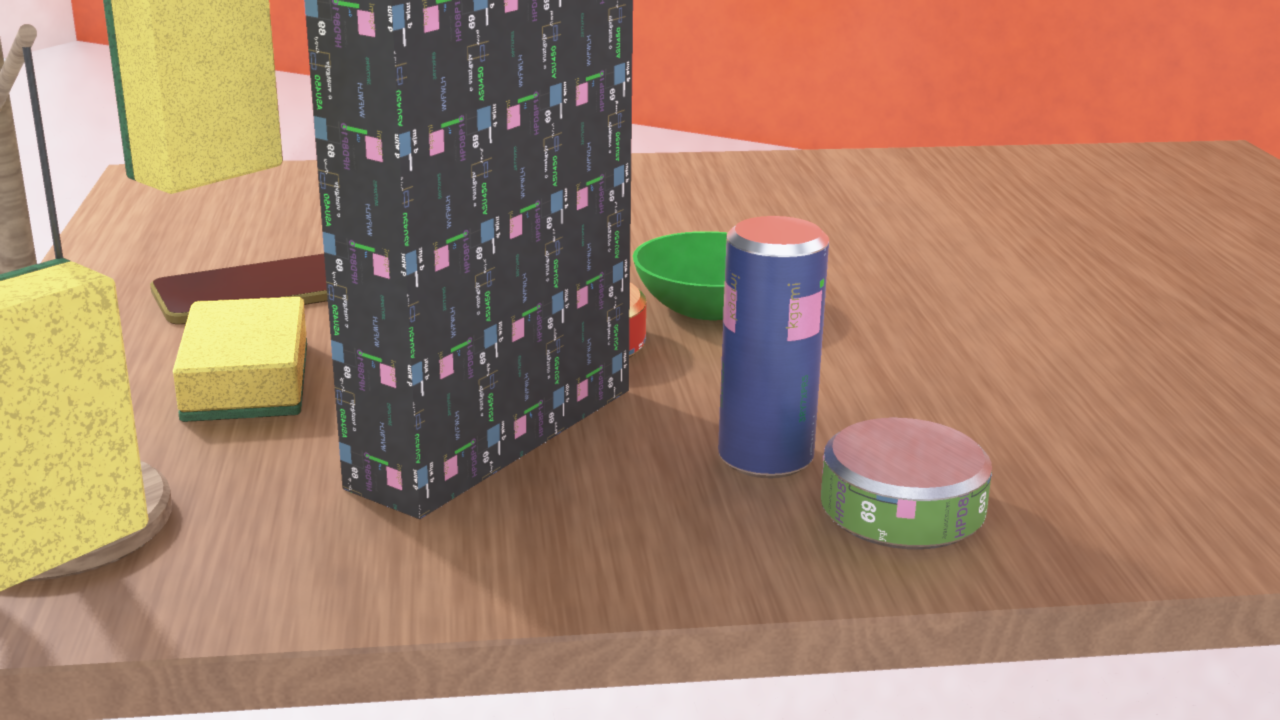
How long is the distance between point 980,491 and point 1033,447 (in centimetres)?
11.8

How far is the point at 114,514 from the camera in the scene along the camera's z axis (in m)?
0.583

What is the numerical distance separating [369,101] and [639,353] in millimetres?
322

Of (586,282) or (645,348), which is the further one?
(645,348)

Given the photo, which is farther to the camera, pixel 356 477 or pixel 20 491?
pixel 356 477

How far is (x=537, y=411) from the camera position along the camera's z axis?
0.824 m

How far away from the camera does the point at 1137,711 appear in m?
1.781

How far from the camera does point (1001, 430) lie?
86.1cm

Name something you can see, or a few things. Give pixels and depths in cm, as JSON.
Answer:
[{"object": "can", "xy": [772, 345], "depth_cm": 76.8}]

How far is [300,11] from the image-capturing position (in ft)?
14.937

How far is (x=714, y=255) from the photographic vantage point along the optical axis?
1.060 metres

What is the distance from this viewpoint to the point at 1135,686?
5.990 ft

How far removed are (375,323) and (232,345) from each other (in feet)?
0.604

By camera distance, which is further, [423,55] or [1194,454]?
[1194,454]

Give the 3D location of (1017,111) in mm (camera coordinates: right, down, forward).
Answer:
(928, -611, 3655)

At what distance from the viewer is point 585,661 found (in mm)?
673

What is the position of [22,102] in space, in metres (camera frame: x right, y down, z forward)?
(-1.780, -0.742, 4.285)

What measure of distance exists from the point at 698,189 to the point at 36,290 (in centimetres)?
78.7
